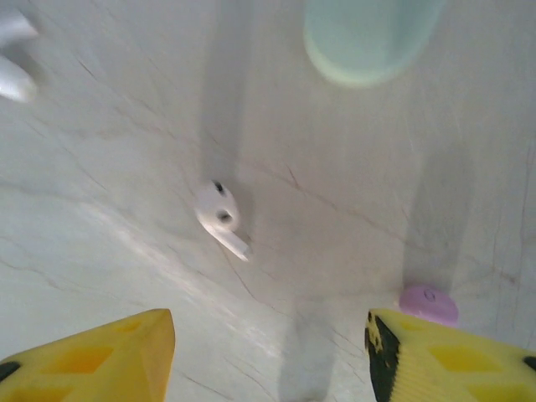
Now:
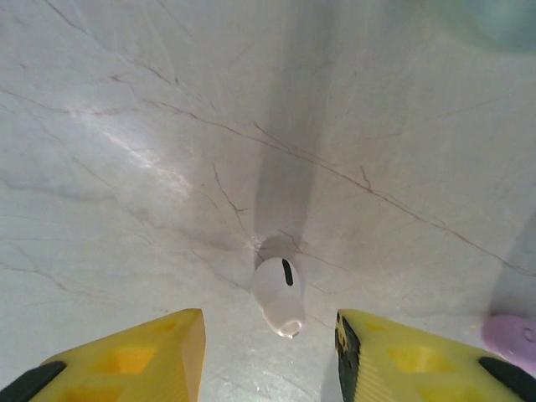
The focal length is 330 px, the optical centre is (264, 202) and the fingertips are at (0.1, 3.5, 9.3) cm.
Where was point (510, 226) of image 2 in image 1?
[401, 211]
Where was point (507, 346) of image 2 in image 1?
[417, 307]
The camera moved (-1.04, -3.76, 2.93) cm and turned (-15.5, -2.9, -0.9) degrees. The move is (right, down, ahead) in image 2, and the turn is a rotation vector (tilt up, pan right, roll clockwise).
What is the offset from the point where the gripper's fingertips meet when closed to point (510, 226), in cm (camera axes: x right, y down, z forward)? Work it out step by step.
Same point in image 1: (401, 211)
Lens distortion: small
With the camera's turn undone = (401, 211) rotated by (15.5, 2.9, 0.9) degrees = (426, 122)
Parallax in y = 122 − 226 = -104 px
Pixels from centre = 122 − 202 = -80 px
Depth = (focal length × move down − pixels from centre × move ahead) ÷ parallax = (330 × (-3.76) − (-80) × 2.93) ÷ (-104) = (-1240.8 − (-234.4)) ÷ (-104) = -1006.4 ÷ (-104) = 9.7 cm
Right of the camera = (x − centre x) × depth ÷ focal length = (510 − 264) × 9.7 ÷ 330 = 7.2 cm
Down from the camera = (y − centre y) × depth ÷ focal length = (226 − 202) × 9.7 ÷ 330 = 0.7 cm
From the fingertips = (right, down, depth) − fingertips = (7.2, 0.7, 9.7) − (0.1, 3.5, 9.3) = (7.1, -2.8, 0.4) cm
Would closing now pinch that exact spot? no
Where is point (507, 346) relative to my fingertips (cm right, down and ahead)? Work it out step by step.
Same point in image 1: (417, 307)
Lens distortion: small
With the camera's turn undone = (417, 307) rotated by (15.5, 2.9, 0.9) degrees = (429, 218)
Parallax in y = 218 − 346 = -128 px
Pixels from centre = 218 − 202 = 16 px
Depth = (focal length × move down − pixels from centre × move ahead) ÷ parallax = (330 × (-3.76) − 16 × 2.93) ÷ (-128) = (-1240.8 − 46.88) ÷ (-128) = -1287.68 ÷ (-128) = 10.1 cm
Right of the camera ≈ 7.6 cm
Down from the camera ≈ 4.5 cm
From the fingertips = (right, down, depth) − fingertips = (7.6, 4.5, 10.1) − (0.1, 3.5, 9.3) = (7.5, 1.0, 0.8) cm
Would closing now pinch that exact spot? no
